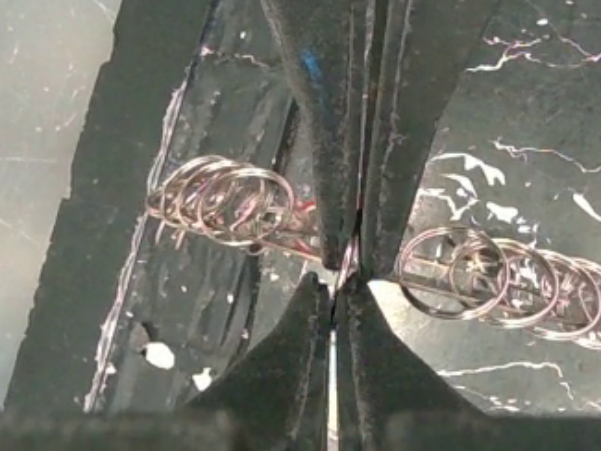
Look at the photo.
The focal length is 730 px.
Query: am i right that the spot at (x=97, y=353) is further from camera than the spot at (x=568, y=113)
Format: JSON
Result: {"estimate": true}
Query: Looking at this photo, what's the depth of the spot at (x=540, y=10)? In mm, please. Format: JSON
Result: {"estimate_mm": 339}
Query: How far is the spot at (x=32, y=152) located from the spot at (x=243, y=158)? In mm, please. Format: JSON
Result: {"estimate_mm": 133}
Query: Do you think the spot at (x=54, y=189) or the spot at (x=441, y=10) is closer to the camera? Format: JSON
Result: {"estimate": "spot at (x=441, y=10)"}
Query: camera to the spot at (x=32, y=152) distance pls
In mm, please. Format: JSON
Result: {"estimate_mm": 432}
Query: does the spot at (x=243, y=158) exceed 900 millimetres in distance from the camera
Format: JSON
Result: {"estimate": false}
